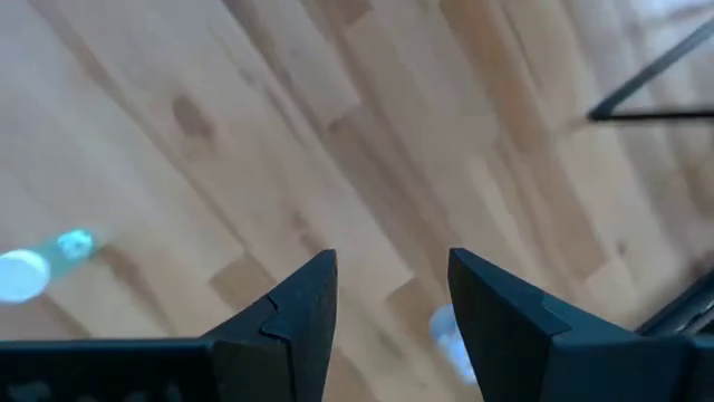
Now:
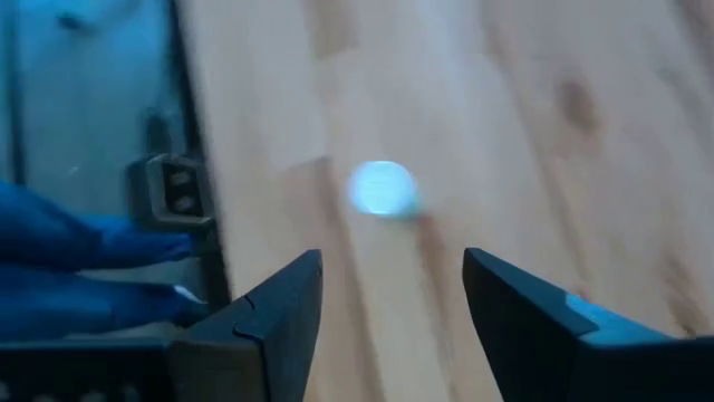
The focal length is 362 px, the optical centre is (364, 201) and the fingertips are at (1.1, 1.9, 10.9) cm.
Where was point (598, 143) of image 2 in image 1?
[220, 147]
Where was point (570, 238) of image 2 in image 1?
[229, 222]
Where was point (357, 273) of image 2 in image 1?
[72, 315]
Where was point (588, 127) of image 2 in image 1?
[206, 135]
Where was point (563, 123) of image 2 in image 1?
[183, 135]
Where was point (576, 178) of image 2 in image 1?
[214, 177]
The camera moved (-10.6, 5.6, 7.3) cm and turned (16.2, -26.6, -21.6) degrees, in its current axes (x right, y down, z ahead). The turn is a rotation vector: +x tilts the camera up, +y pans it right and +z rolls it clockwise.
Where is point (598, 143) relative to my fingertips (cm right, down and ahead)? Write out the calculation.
Same point in image 1: (220, 147)
Lens distortion: small
With the camera's turn undone = (220, 147) rotated by (-16.2, 26.6, 21.6) degrees = (402, 235)
Parallax in x = 402 - 598 = -196 px
Pixels from centre = 402 - 364 = 38 px
Depth = (focal length * move right - pixels from centre * move ahead) / parallax = (362 * (-10.6) - 38 * 7.3) / (-196) = (-3837.2 - 277.4) / (-196) = -4114.6 / (-196) = 21.0 cm
Right of the camera = (x - centre x) * depth / focal length = (598 - 364) * 21.0 / 362 = 13.6 cm
Down from the camera = (y - centre y) * depth / focal length = (143 - 201) * 21.0 / 362 = -3.4 cm
Offset = (right, down, depth) - fingertips = (13.6, -3.4, 21.0) - (1.1, 1.9, 10.9) = (12.5, -5.3, 10.1) cm
Is that point where the fingertips would close? no
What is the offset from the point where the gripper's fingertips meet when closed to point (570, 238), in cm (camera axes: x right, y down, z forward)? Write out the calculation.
Same point in image 1: (229, 222)
Lens distortion: small
With the camera's turn undone = (229, 222) rotated by (-16.2, 26.6, 21.6) degrees = (381, 304)
Parallax in x = 381 - 570 = -189 px
Pixels from centre = 381 - 364 = 17 px
Depth = (focal length * move right - pixels from centre * move ahead) / parallax = (362 * (-10.6) - 17 * 7.3) / (-189) = (-3837.2 - 124.1) / (-189) = -3961.3 / (-189) = 21.0 cm
Right of the camera = (x - centre x) * depth / focal length = (570 - 364) * 21.0 / 362 = 12.0 cm
Down from the camera = (y - centre y) * depth / focal length = (238 - 201) * 21.0 / 362 = 2.1 cm
Offset = (right, down, depth) - fingertips = (12.0, 2.1, 21.0) - (1.1, 1.9, 10.9) = (10.9, 0.2, 10.1) cm
Is that point where the fingertips would close? no
